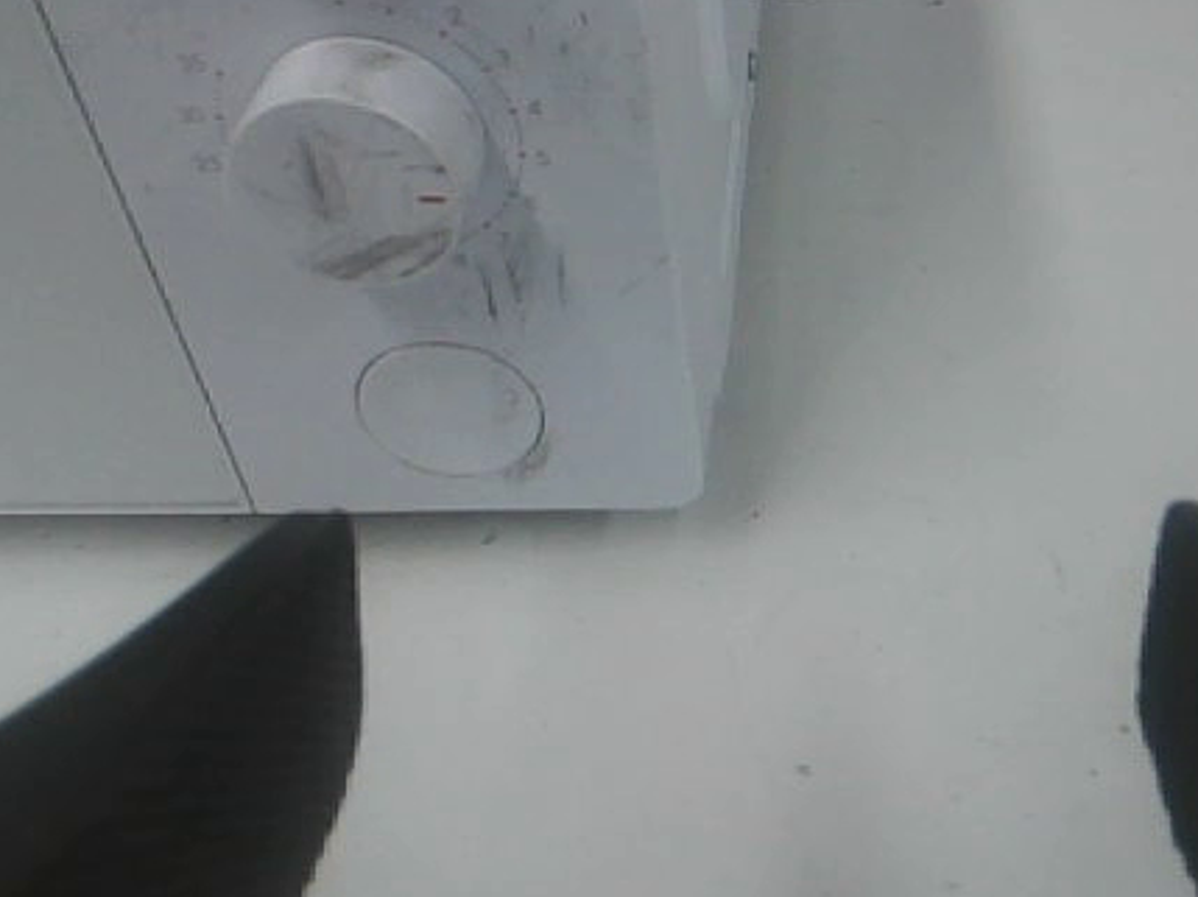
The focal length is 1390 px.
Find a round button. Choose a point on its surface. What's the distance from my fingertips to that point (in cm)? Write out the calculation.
Where the fingertips would meet: pixel (750, 608), depth ≈ 12.0 cm
Round button: pixel (448, 409), depth ≈ 26.5 cm
Ahead = object depth − fingertip depth = 26.5 − 12.0 = 14.5 cm
Right of the fingertips ≈ -5.7 cm
Down from the fingertips ≈ 0.0 cm
Distance = √(ahead² + right² + down²) = √(14.5² + (-5.7)² + 0.0²) = 15.6 cm
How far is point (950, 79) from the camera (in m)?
0.440
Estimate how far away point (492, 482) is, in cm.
27.7
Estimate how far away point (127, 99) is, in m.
0.225
